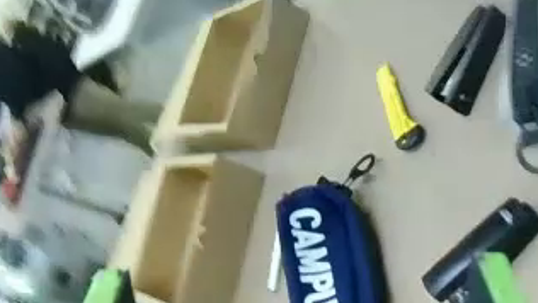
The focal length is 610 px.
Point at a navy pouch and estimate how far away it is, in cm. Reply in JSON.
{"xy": [329, 251], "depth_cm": 66.9}
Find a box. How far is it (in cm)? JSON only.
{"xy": [220, 68], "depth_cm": 110.3}
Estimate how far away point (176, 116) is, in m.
1.065
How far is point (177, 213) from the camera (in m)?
1.028
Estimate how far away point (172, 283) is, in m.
1.004
